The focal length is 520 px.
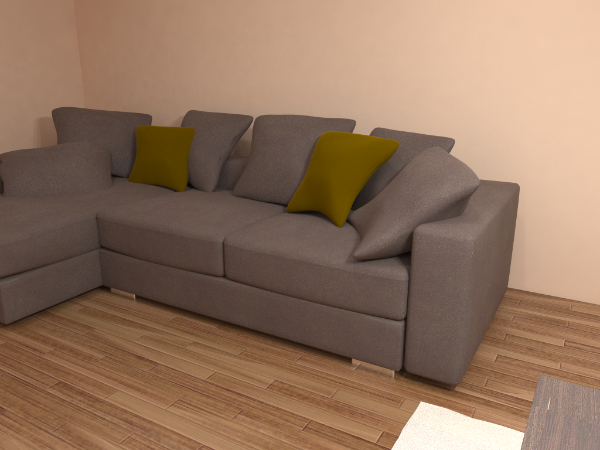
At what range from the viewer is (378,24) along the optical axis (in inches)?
138

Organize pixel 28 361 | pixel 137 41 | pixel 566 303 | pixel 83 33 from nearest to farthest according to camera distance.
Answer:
1. pixel 28 361
2. pixel 566 303
3. pixel 137 41
4. pixel 83 33

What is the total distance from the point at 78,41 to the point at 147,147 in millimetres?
1913

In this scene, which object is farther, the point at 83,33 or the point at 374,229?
the point at 83,33

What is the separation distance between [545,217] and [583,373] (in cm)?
111

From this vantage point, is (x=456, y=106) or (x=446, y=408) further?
(x=456, y=106)

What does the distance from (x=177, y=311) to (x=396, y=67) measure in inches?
84.8

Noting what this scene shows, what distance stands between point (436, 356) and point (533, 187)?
5.07ft

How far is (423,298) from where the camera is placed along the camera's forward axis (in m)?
2.26

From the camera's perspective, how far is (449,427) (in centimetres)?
210

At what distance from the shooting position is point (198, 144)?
12.6 feet

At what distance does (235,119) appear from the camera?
3861mm

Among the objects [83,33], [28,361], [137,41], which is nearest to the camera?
[28,361]

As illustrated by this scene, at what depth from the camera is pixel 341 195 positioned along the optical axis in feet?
9.31

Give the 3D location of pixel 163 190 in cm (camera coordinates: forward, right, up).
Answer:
(381, -100, 25)

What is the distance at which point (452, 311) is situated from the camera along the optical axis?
220 centimetres

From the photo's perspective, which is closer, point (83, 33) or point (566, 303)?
point (566, 303)

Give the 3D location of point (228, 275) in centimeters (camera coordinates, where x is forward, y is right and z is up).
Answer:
(280, -38, -27)

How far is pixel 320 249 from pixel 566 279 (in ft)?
5.87

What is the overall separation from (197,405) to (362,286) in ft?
2.94

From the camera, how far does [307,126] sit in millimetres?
3382

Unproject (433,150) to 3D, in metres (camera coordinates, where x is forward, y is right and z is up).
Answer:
(2.67, 0.69, 0.38)

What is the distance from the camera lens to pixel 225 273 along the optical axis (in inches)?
112
